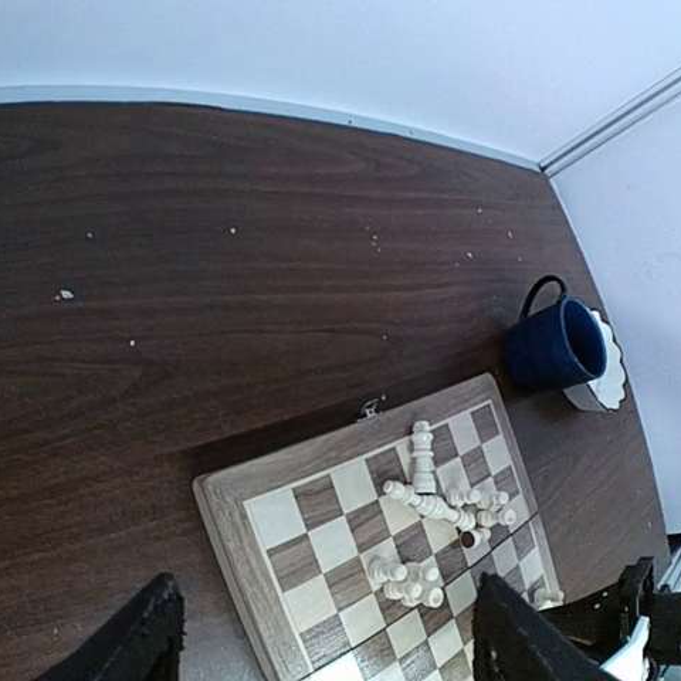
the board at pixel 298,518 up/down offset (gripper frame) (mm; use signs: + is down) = +126
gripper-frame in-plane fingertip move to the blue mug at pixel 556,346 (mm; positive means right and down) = (+219, +81)
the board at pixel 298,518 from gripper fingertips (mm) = 203
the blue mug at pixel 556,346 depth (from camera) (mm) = 425
